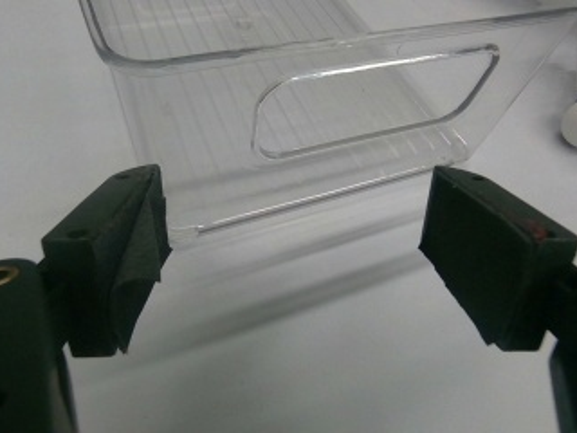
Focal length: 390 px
In this image, the depth of the spot at (208,76) is roughly 94mm.
From the camera's viewpoint, the farther of the spot at (219,305) and the spot at (291,36) is the spot at (291,36).
In the depth comparison of the spot at (110,302) and the spot at (294,291), the closer one is the spot at (110,302).
The distance between the lens and the spot at (269,397) is 123mm.
The spot at (568,132) sits 205mm from the camera.
